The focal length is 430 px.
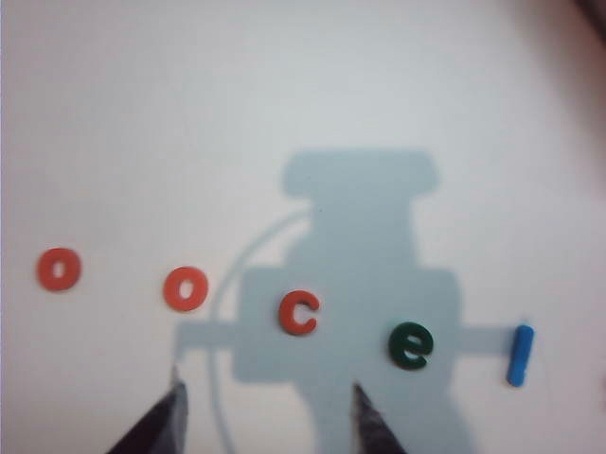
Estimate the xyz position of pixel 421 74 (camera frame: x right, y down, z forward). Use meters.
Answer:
(0.067, -0.089, 0.254)

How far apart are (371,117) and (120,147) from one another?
15.1 cm

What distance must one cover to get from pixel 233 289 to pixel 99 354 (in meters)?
0.083

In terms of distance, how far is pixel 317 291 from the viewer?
9.53 inches

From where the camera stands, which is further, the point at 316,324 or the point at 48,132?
the point at 48,132

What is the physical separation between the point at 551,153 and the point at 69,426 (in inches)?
12.22

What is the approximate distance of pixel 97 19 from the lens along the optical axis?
0.271m

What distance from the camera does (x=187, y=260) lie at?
24.8 centimetres

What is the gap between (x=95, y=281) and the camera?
0.250 metres

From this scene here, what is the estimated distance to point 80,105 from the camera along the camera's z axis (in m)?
0.265

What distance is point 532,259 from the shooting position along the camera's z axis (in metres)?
0.237

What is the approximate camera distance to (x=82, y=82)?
266 mm

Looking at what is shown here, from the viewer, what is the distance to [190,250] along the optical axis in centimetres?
24.9

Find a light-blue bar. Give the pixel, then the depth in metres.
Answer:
(520,355), 0.229 metres

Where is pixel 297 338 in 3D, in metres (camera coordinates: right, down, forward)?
(-0.006, 0.063, 0.240)

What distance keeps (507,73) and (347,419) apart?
0.708ft

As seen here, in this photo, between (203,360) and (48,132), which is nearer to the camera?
(203,360)
